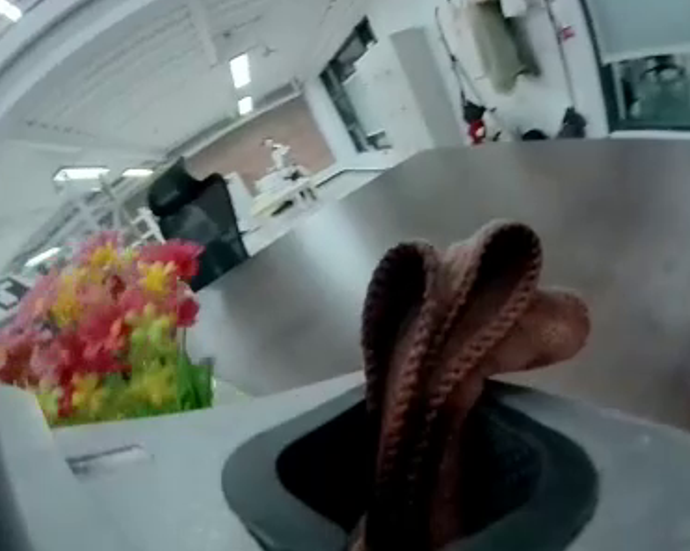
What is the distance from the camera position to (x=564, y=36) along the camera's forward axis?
0.986 m

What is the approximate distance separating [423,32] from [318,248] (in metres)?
3.010

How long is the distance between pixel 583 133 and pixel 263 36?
4087 millimetres

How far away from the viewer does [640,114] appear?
119.0 centimetres

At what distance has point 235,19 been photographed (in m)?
2.424

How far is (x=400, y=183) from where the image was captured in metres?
0.606

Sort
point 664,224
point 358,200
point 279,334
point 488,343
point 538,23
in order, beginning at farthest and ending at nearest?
1. point 538,23
2. point 358,200
3. point 279,334
4. point 664,224
5. point 488,343

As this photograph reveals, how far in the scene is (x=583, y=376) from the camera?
0.124m

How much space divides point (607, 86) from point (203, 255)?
291.8 centimetres

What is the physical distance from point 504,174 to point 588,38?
7.195 ft

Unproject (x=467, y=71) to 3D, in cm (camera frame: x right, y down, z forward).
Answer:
(99.3, -177.5, 188.9)

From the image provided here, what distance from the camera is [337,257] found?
0.455 meters

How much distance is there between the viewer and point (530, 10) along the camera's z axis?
112.9cm

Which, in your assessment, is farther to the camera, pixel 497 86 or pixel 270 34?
pixel 270 34

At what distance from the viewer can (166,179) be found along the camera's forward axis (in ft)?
3.617

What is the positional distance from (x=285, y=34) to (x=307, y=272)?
4596 millimetres

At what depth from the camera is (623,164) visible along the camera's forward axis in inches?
8.66

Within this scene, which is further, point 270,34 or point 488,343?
point 270,34

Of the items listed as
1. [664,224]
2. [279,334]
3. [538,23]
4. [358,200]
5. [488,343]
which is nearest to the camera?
[488,343]

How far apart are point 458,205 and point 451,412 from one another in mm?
356

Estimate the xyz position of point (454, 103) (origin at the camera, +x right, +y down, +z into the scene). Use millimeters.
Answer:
(1105, -1840, 2487)

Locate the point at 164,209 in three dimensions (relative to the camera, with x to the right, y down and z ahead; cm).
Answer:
(-79.1, -25.9, 115.7)
